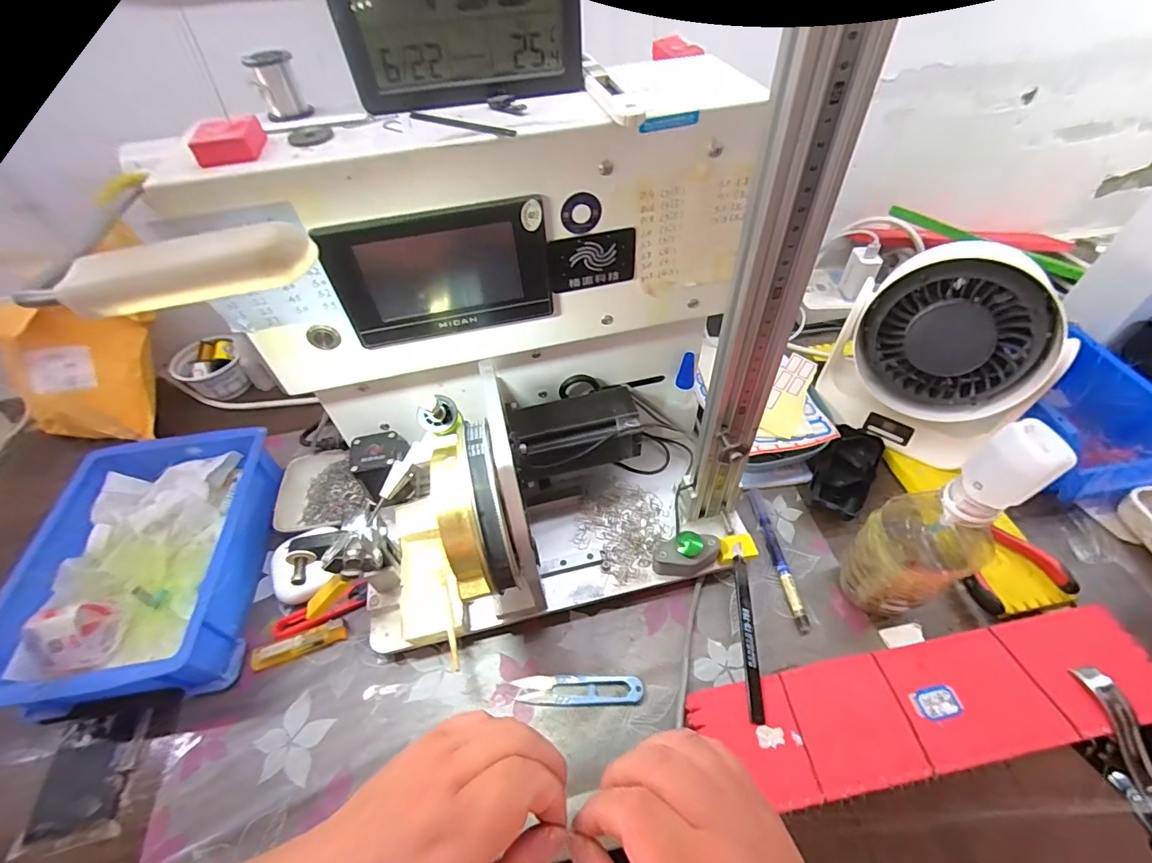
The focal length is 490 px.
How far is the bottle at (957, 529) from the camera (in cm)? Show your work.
Edge pixels: (843, 593), (1071, 448)
Physical size across the line of sight ≈ 19.4 cm
Size in pixels = sqrt((1071 - 843)^2 + (593 - 448)^2) = 270 px
Depth = focal length * physical size / size in pixels = 490 * 19.4 / 270 = 35.2 cm
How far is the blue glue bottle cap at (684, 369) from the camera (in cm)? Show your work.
Edge pixels: (691, 351), (682, 390)
Physical size across the line of sight ≈ 3.9 cm
Size in pixels = sqrt((691 - 682)^2 + (390 - 351)^2) = 40 px
Depth = focal length * physical size / size in pixels = 490 * 3.9 / 40 = 47.8 cm
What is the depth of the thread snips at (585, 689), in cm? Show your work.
Edge pixels: (512, 685), (644, 685)
Physical size across the line of sight ≈ 10.8 cm
Size in pixels = 644 - 512 = 132 px
Depth = focal length * physical size / size in pixels = 490 * 10.8 / 132 = 40.1 cm
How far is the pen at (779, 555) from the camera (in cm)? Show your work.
Edge pixels: (753, 490), (806, 633)
Physical size across the line of sight ≈ 14.3 cm
Size in pixels = sqrt((806 - 753)^2 + (633 - 490)^2) = 153 px
Depth = focal length * physical size / size in pixels = 490 * 14.3 / 153 = 45.8 cm
